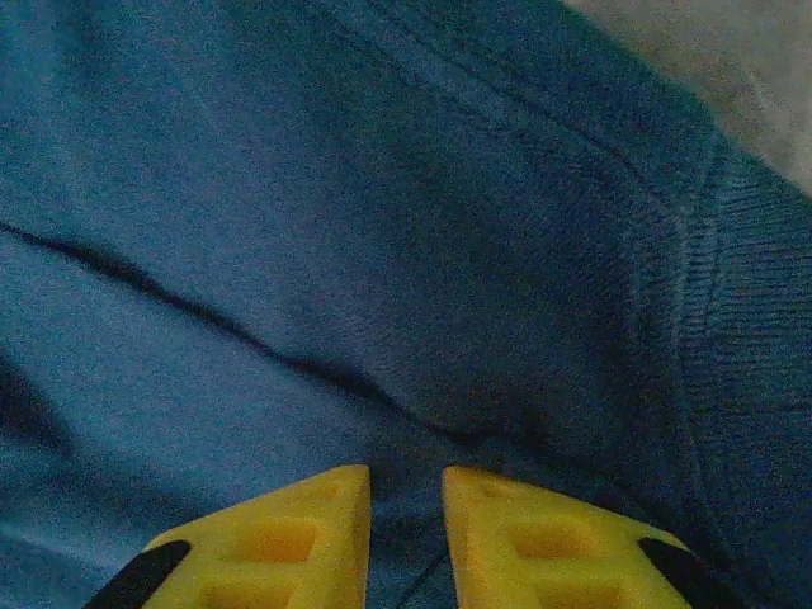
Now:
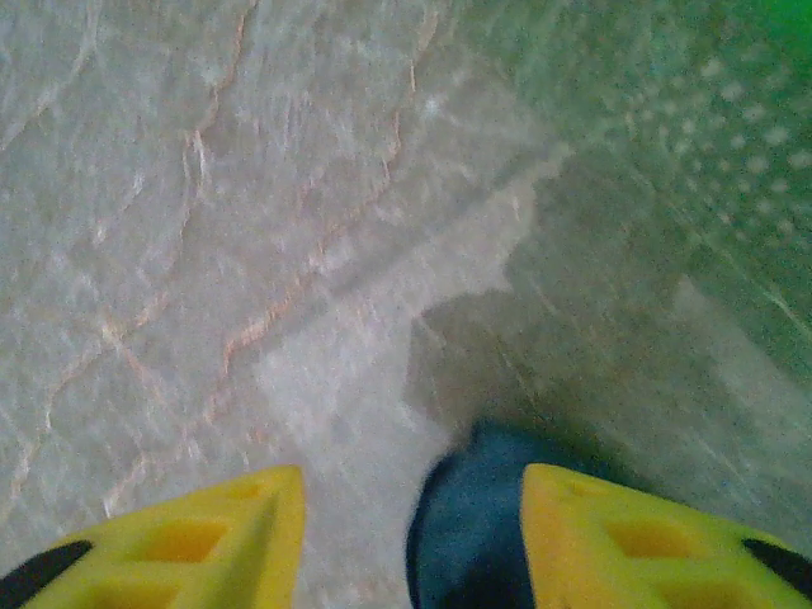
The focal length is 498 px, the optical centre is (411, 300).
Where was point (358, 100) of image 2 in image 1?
out of view
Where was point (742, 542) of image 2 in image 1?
on the gripper
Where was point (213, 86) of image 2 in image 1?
out of view
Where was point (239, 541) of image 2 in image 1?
on the gripper
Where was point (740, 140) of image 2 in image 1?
out of view
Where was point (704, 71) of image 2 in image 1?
out of view
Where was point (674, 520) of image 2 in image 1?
on the gripper
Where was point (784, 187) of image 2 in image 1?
out of view
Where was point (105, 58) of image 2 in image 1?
out of view
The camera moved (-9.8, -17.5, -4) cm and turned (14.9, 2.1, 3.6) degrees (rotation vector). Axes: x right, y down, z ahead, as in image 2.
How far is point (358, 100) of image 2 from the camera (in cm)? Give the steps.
Same point in image 1: out of view, so can't triangulate
Depth ≈ 11.3 cm
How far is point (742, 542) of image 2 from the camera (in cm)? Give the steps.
Same point in image 1: it moves with the camera, so can't triangulate
Depth ≈ 6.3 cm
